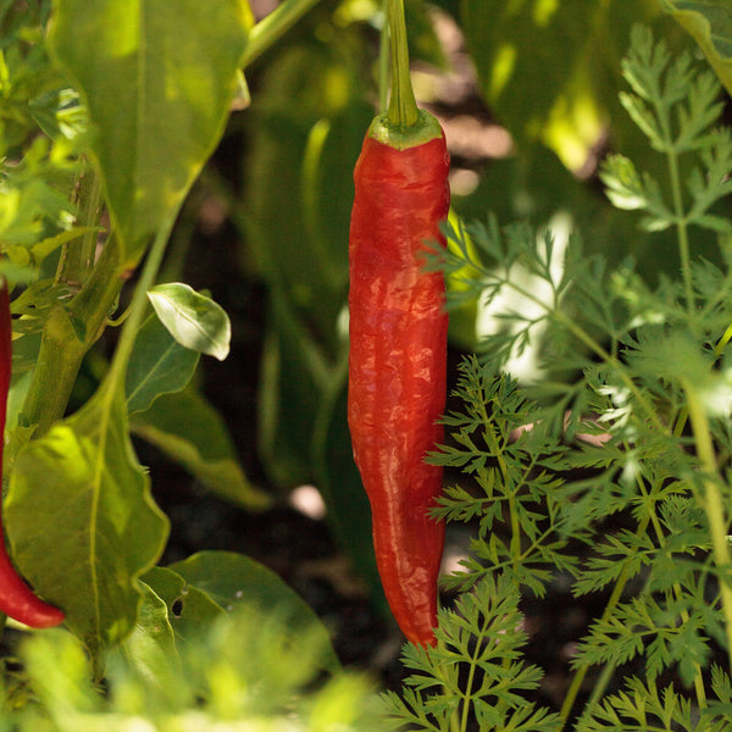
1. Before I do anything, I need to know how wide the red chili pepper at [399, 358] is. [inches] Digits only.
0.9
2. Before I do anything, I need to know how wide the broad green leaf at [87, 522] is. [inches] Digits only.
1.4
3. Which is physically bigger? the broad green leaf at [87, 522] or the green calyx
broad green leaf
